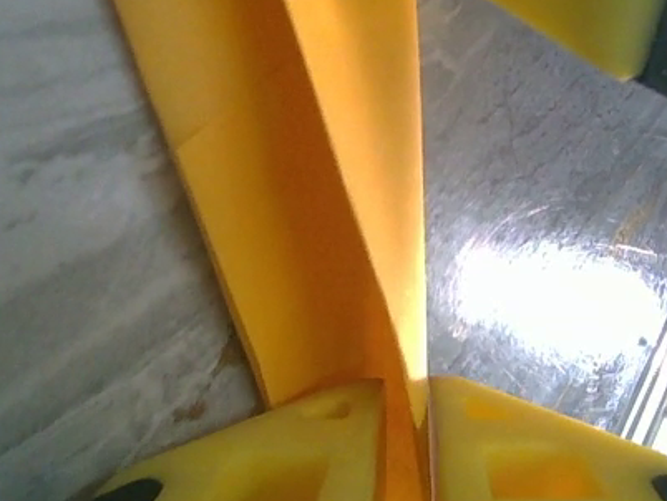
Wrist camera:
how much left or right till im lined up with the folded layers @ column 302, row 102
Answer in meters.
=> 0.012 meters left
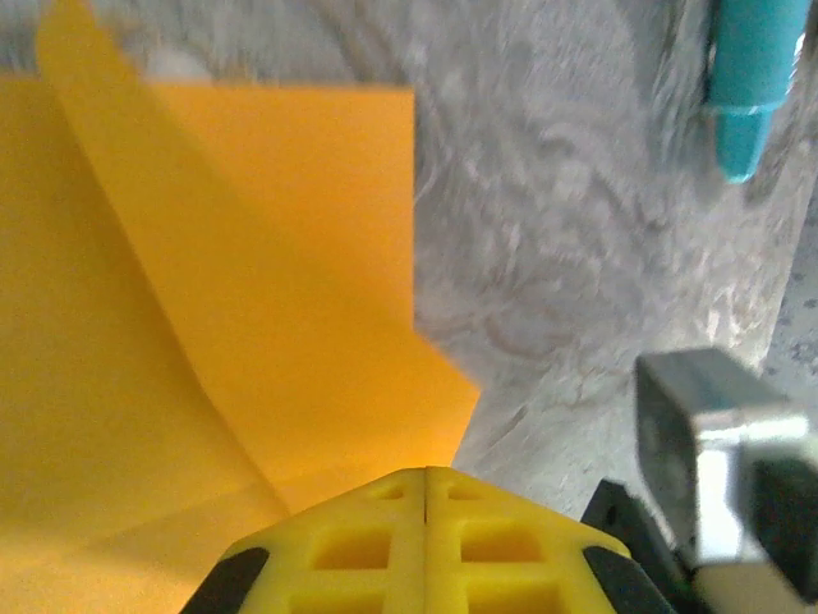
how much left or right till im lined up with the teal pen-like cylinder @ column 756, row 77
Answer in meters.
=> 0.147 meters right
